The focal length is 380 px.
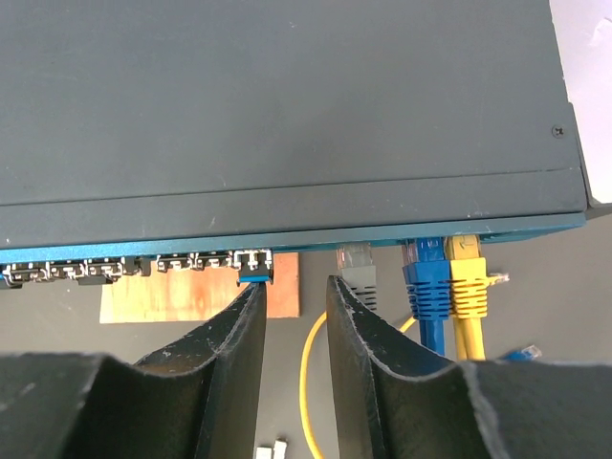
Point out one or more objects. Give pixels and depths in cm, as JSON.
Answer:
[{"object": "small blue plug", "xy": [253, 274], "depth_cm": 13.7}]

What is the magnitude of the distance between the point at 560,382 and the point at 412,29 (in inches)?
5.63

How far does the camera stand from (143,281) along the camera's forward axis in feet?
1.374

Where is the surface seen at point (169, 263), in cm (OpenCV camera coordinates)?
(-5.1, 1.2, 14.0)

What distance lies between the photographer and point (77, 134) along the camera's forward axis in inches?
5.36

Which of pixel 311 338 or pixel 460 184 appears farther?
pixel 311 338

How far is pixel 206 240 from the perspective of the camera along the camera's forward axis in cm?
13.1

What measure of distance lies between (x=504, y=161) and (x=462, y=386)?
4.81 inches

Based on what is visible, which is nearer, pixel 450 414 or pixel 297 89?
pixel 450 414

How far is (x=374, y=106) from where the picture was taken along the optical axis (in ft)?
0.450

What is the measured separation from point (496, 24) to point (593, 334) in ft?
1.285

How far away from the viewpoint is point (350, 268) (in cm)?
14.0

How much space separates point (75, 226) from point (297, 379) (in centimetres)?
31.9

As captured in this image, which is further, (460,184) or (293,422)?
(293,422)

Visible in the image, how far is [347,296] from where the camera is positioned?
0.115m

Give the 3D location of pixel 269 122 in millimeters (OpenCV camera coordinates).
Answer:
(-13, -40, 136)

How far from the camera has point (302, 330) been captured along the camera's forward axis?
1.335 ft

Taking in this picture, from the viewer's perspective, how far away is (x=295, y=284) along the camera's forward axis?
411mm
